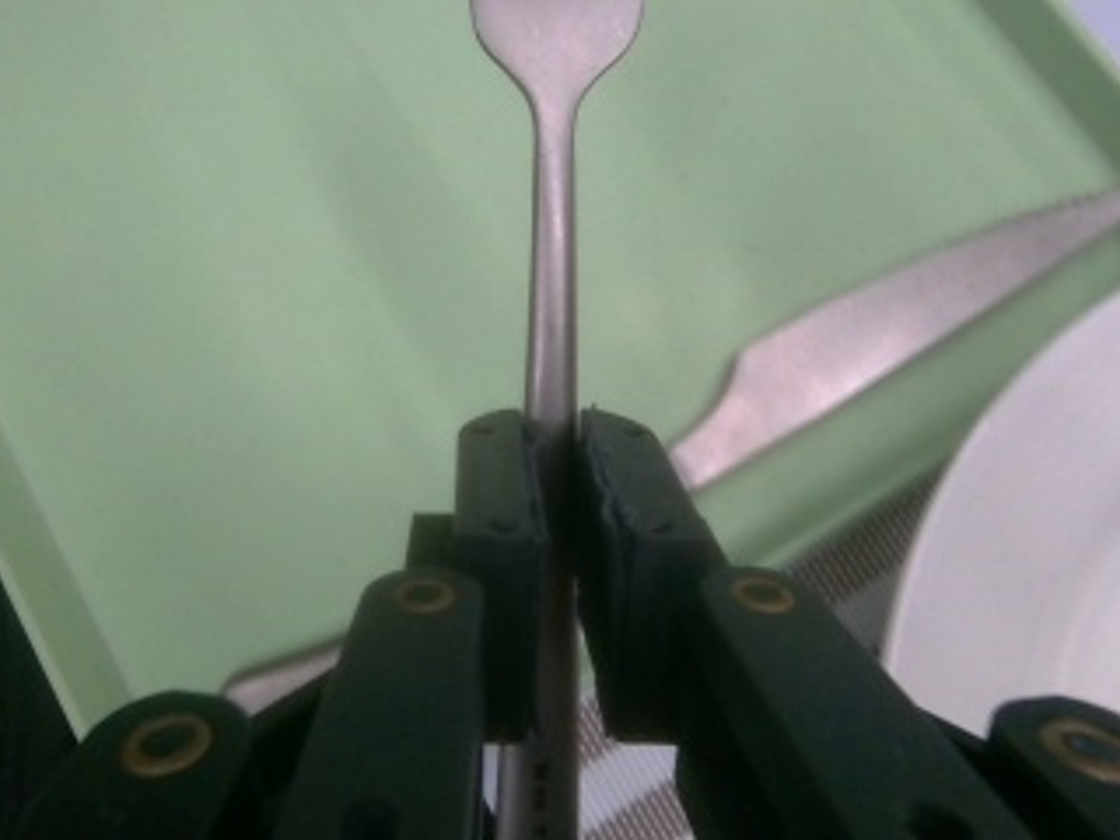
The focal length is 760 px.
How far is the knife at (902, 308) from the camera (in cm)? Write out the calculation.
Physical size: about 1.9 cm
Edges: (884, 277), (927, 349)
Apparent size = sqrt((927 - 884)^2 + (349 - 277)^2) = 84 px
Distance from the camera = focal length * physical size / apparent size = 760 * 1.9 / 84 = 17.2 cm
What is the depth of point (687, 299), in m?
0.178
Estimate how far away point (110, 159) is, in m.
0.195
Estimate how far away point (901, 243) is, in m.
0.175
